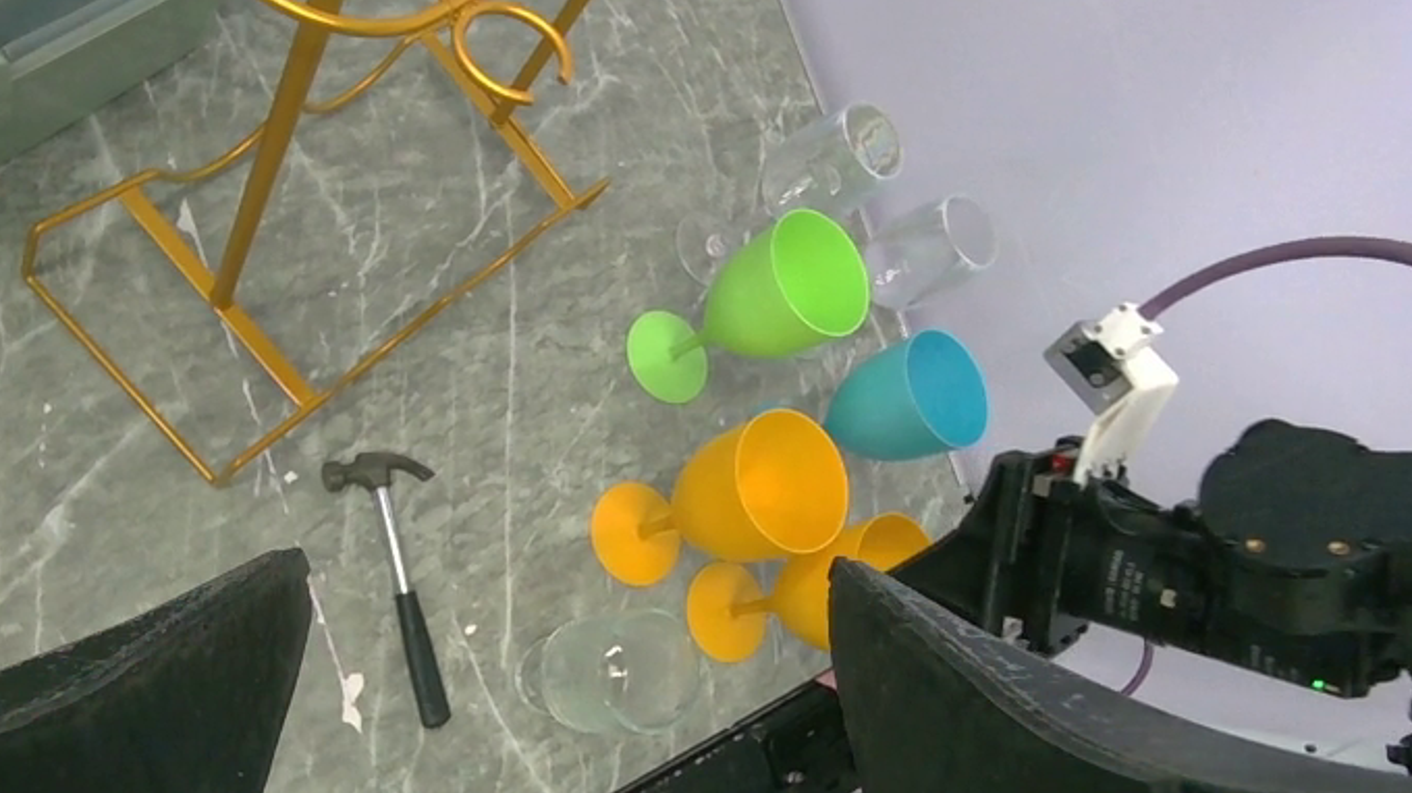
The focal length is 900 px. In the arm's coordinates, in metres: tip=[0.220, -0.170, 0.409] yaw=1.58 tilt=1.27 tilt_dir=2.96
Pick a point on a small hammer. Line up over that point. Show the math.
Small hammer: at (368, 472)
Going straight down, the gripper lands at: (187, 703)
Gap right in the picture ≈ 0.077 m
Gap up in the picture ≈ 0.137 m
Picture right, in the arm's axes = (cos(yaw), sin(yaw)) = (cos(1.58), sin(1.58)) = (-0.009, 1.000)
Picture up, in the arm's axes = (-sin(yaw), cos(yaw)) = (-1.000, -0.009)
Move = gap right × picture right + gap up × picture up = 0.077 × (-0.009, 1.000) + 0.137 × (-1.000, -0.009) = (-0.138, 0.076) m
New position = tip + move = (0.220, -0.170) + (-0.138, 0.076) = (0.082, -0.094) m
Distance to move = √((-0.138)² + 0.076²) = 0.158 m
Lined up before moving (within 0.02 m)? 0.158 ≥ 0.02, so no
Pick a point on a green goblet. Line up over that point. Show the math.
Green goblet: at (796, 316)
Going straight down, the gripper lands at: (187, 703)
Gap right in the picture ≈ 0.279 m
Gap up in the picture ≈ 0.230 m
Picture right, in the arm's axes = (cos(yaw), sin(yaw)) = (cos(1.58), sin(1.58)) = (-0.009, 1.000)
Picture up, in the arm's axes = (-sin(yaw), cos(yaw)) = (-1.000, -0.009)
Move = gap right × picture right + gap up × picture up = 0.279 × (-0.009, 1.000) + 0.230 × (-1.000, -0.009) = (-0.233, 0.277) m
New position = tip + move = (0.220, -0.170) + (-0.233, 0.277) = (-0.013, 0.107) m
Distance to move = √((-0.233)² + 0.277²) = 0.362 m
Lined up before moving (within 0.02 m)? 0.362 ≥ 0.02, so no
